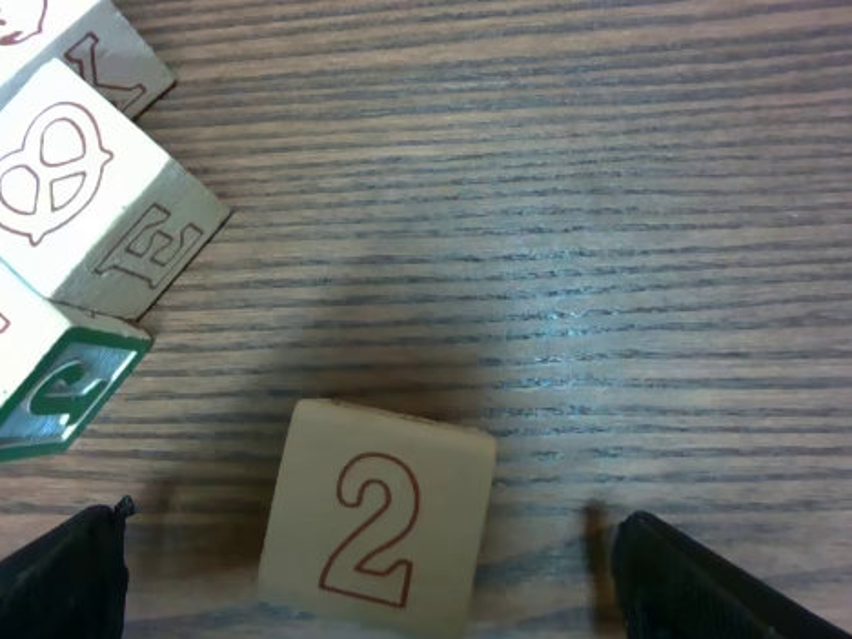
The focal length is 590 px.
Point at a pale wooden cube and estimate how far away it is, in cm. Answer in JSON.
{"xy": [383, 481], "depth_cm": 8.4}
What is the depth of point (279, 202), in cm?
12.3
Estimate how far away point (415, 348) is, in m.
0.117
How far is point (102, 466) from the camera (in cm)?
12.0
